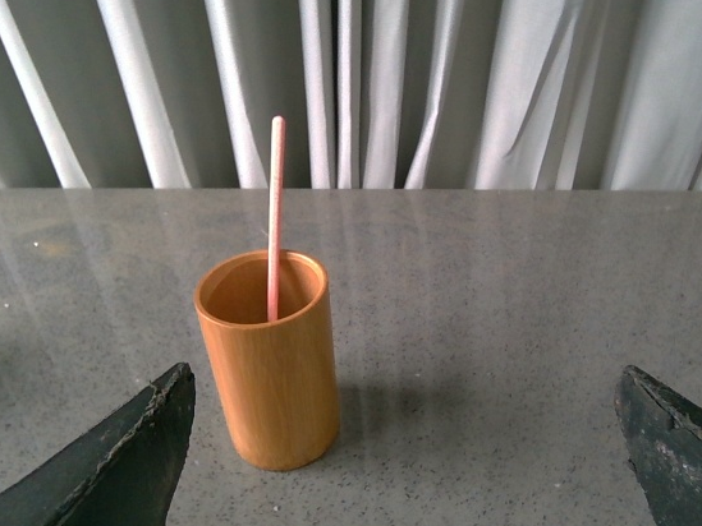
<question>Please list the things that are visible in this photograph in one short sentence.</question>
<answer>The photograph shows an orange-brown cup with a thin pink stick in it, a grey speckled surface, pale curtains and two dark gripper fingers.</answer>
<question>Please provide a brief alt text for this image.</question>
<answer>Pink stick standing in an orange-brown cup</answer>
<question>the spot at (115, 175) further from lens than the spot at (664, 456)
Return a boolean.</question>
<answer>True</answer>
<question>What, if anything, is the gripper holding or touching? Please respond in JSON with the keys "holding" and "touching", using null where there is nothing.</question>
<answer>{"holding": null, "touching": null}</answer>
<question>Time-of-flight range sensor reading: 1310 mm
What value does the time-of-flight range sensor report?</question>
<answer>The time-of-flight range sensor reports a value of 1310 mm.</answer>
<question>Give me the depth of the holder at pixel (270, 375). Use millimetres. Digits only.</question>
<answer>296</answer>
